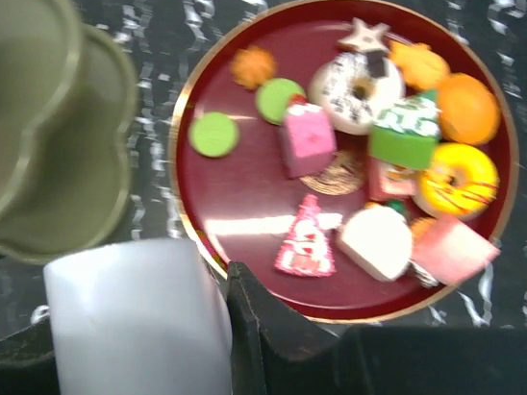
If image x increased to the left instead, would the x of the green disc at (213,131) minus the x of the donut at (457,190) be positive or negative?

positive

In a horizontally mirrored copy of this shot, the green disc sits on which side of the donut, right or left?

right

